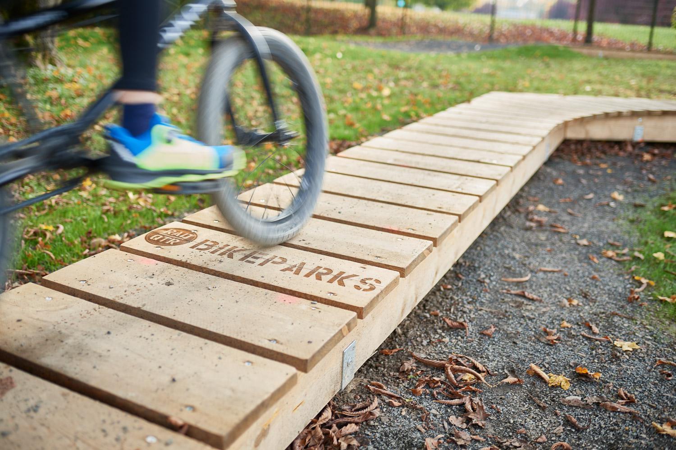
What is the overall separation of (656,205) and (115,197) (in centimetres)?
383

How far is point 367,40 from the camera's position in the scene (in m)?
13.4

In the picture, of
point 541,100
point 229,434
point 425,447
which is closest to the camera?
point 229,434

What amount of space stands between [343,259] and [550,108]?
4.48 meters

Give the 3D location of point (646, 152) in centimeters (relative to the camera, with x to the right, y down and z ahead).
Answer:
(301, -71, 541)

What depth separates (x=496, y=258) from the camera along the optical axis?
3.30 metres

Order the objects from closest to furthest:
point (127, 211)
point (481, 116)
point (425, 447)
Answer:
point (425, 447) < point (127, 211) < point (481, 116)

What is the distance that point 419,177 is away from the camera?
131 inches

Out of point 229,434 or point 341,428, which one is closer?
point 229,434

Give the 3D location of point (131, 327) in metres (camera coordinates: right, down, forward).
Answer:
(-0.62, 0.31, 1.67)

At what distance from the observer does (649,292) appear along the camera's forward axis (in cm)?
289

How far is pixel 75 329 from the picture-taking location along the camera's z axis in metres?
1.64

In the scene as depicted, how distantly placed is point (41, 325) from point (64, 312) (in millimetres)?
93

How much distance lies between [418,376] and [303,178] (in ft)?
3.05

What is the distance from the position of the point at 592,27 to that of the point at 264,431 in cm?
1358

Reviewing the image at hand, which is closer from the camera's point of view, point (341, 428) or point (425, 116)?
point (341, 428)

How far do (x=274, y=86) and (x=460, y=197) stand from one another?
4.20ft

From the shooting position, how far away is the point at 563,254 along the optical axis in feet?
11.1

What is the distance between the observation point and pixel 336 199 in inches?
114

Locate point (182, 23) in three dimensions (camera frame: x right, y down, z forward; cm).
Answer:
(-48, -63, 172)

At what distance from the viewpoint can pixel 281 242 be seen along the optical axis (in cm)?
227

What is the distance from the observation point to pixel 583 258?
332cm

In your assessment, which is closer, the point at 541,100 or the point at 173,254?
the point at 173,254
